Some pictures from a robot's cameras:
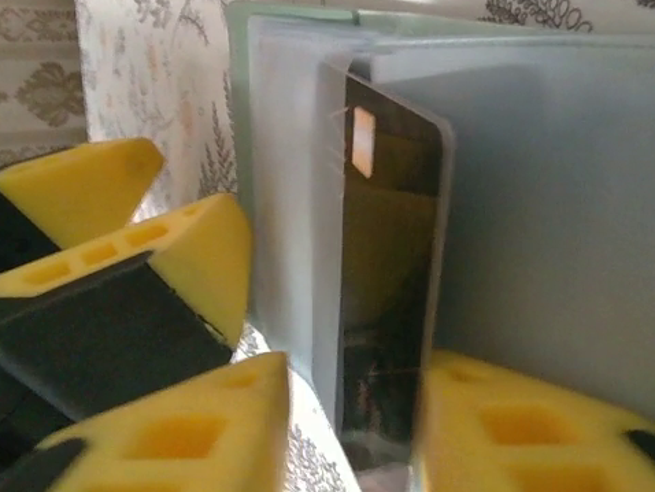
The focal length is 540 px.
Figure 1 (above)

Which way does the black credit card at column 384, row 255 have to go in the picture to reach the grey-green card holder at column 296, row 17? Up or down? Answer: Up.
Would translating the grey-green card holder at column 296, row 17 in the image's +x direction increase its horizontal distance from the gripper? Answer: Nope.
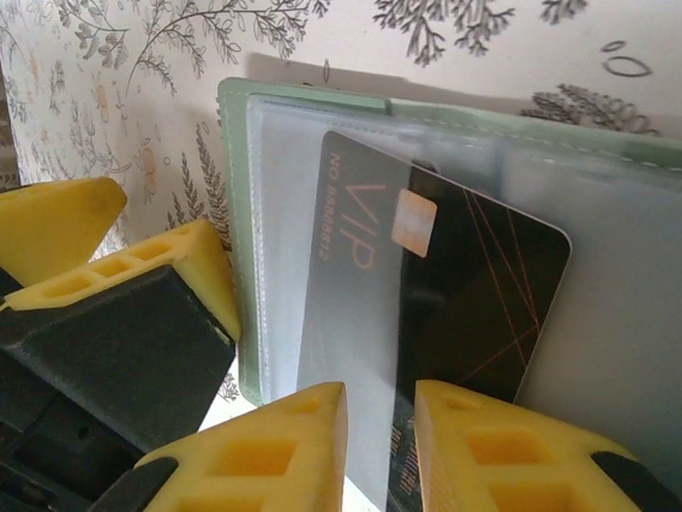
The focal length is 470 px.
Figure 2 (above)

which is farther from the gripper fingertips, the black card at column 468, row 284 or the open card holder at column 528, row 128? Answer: The open card holder.
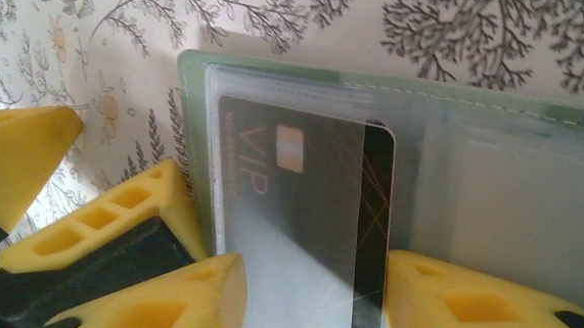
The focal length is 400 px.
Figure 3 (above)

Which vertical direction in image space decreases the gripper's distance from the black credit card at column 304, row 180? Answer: Up.
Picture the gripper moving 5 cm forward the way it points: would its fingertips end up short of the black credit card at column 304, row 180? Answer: Nope.
